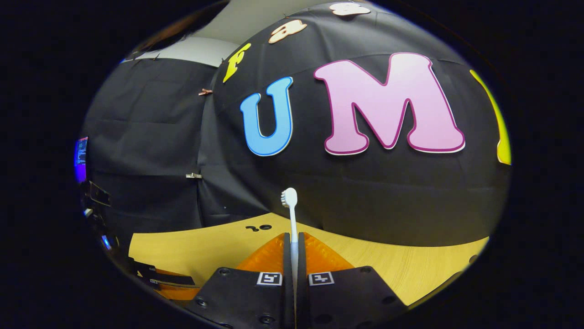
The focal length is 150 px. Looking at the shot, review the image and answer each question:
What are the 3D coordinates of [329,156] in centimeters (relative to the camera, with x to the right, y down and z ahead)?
(10.1, -4.0, 39.0)

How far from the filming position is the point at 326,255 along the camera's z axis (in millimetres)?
91

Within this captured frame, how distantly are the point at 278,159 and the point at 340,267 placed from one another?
1.604 feet

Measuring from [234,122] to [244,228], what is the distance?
59.3 cm

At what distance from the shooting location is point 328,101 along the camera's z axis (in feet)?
1.16

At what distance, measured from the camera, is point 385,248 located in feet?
1.01

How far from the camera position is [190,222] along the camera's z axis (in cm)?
72.1

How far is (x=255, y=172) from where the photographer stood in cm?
67.5

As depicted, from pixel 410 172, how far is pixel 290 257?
0.31m

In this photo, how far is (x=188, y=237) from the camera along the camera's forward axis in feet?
1.40

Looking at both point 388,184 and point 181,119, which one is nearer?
point 388,184

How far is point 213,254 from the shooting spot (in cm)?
34.8

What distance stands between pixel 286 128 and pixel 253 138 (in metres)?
0.20

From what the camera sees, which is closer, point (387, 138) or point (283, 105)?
point (387, 138)

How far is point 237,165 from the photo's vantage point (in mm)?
759

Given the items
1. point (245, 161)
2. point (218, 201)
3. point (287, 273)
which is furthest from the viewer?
point (218, 201)

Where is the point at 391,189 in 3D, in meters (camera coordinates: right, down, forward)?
(0.233, 0.054, 0.285)
